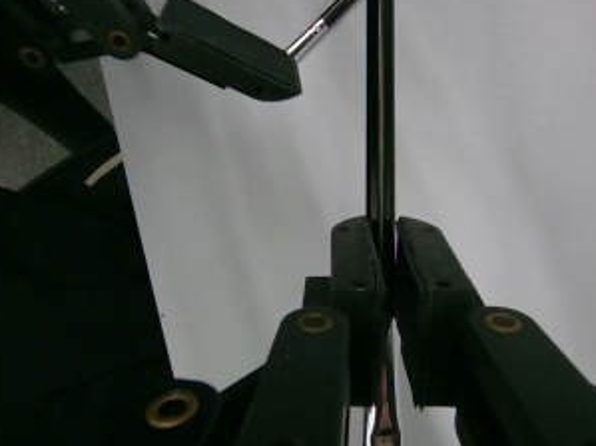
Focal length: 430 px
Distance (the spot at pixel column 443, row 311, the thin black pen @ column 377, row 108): 4 cm
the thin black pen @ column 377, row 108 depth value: 9 cm
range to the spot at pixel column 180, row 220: 23 cm
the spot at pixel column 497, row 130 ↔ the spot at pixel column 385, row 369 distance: 15 cm
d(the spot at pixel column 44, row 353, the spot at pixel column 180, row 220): 12 cm
